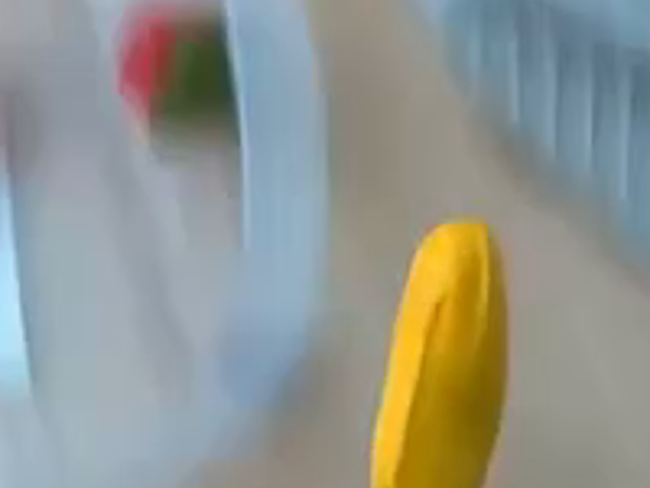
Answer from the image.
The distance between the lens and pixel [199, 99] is 10.6 inches.
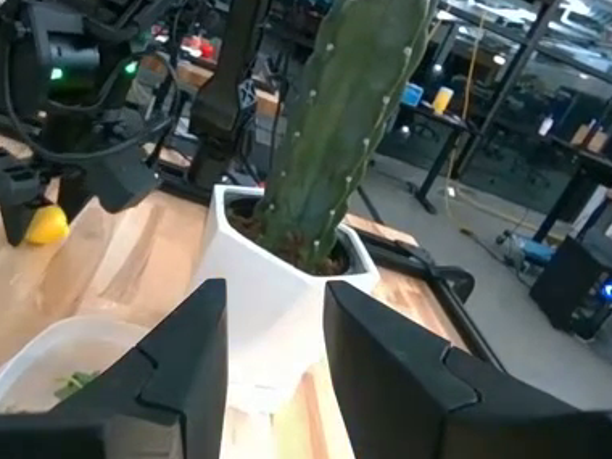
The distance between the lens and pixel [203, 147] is 28.2 inches.
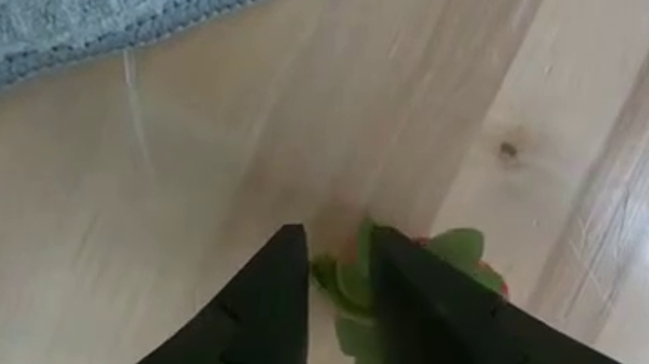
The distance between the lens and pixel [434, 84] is 5.0 inches.
